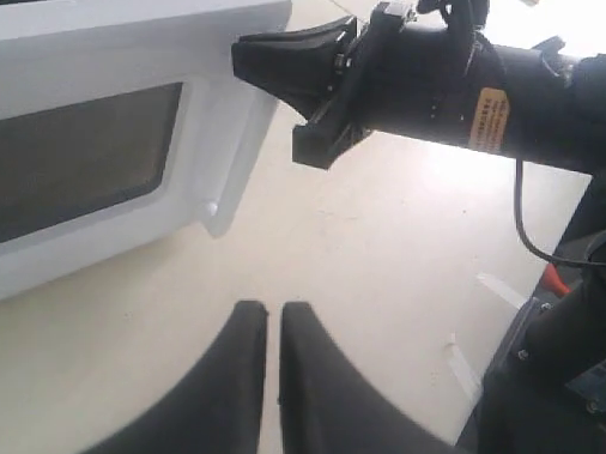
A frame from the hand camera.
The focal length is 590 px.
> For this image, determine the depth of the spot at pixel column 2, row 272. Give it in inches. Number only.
16.6
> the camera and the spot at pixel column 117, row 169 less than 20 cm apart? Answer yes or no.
no
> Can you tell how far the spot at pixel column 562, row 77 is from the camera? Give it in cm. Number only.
31.0
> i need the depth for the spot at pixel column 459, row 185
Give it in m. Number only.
0.732
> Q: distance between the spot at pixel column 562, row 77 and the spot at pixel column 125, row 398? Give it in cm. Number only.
37.2
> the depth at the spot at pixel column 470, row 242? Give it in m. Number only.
0.679
